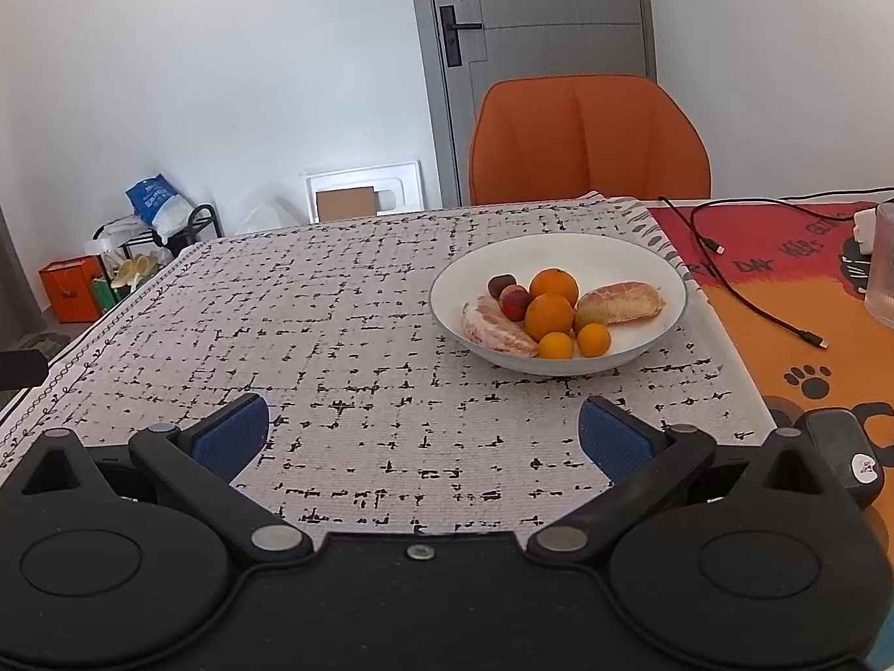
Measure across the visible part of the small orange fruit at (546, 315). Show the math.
Actual span ≈ 3.8 cm
Edge pixels: (524, 324), (572, 307)
Span in the image = sqrt((572 - 524)^2 + (324 - 307)^2) = 51 px
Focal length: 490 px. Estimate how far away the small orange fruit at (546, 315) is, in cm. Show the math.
Depth = focal length * actual span / span in the image = 490 * 3.8 / 51 = 36.5 cm
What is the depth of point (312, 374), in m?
0.383
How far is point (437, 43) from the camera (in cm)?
166.3
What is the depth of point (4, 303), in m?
2.065
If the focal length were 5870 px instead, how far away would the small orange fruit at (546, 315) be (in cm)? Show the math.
Depth = focal length * actual span / span in the image = 5870 * 3.8 / 51 = 437.4 cm
